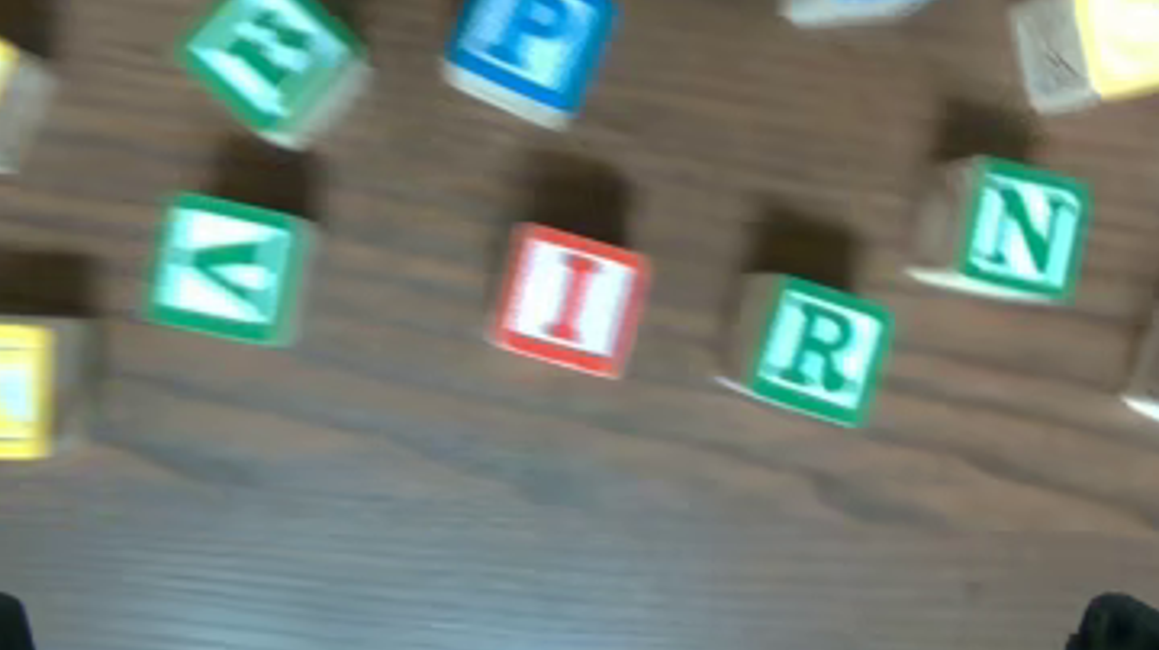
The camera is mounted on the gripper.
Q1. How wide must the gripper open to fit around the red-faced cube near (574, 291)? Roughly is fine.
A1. 32 mm

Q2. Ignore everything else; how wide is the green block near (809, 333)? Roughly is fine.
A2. 35 mm

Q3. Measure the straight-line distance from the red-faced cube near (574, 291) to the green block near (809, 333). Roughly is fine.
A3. 57 mm

